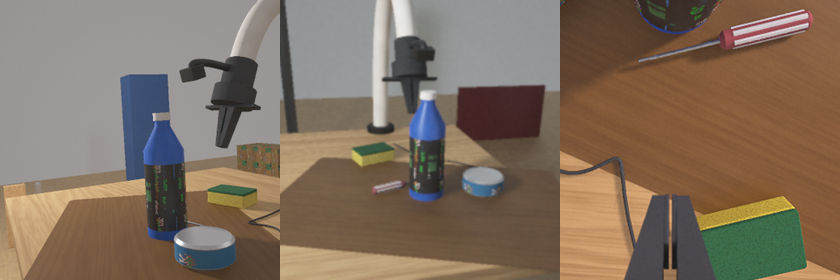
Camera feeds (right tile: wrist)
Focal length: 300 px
<question>How much approach distance remains between the fingertips and the screwdriver?</question>
<answer>approx. 14.8 centimeters</answer>
<question>In a straight line, how far is the sponge from the fingertips?</question>
<answer>approx. 15.6 centimeters</answer>
<question>Side of the screwdriver with respect to the end effector: left or right?</question>
<answer>right</answer>
